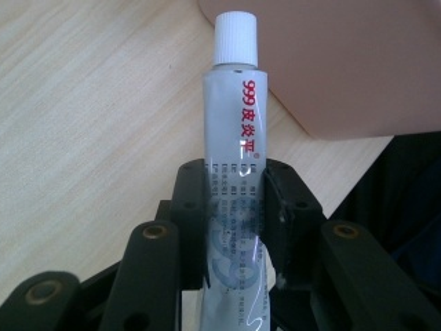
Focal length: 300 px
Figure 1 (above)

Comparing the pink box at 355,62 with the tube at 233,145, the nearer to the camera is the tube.
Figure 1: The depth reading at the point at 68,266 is 7 inches.
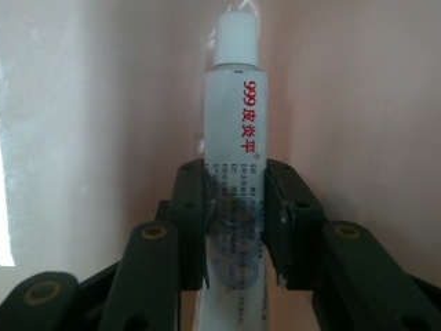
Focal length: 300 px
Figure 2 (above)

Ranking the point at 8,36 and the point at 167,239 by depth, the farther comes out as the point at 8,36.
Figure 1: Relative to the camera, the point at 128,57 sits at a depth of 7 inches.
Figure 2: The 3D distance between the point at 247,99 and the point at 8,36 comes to 4 inches.
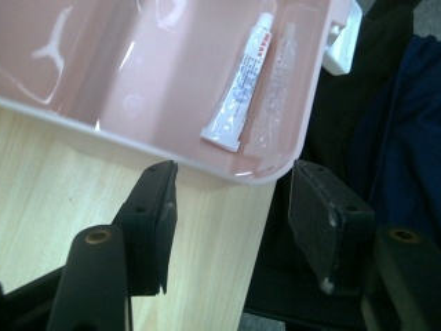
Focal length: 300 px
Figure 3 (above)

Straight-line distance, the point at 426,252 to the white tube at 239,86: 8 inches.
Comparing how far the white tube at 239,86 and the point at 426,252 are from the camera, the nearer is the point at 426,252.
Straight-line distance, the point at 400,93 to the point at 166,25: 11 inches.
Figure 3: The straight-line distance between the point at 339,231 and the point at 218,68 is 9 inches.
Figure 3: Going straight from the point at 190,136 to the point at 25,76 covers 5 inches.
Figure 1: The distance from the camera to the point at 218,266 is 4 inches.
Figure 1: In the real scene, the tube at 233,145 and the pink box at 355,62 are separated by 3 inches, point to point.
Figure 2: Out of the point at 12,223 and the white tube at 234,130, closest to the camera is the white tube at 234,130.
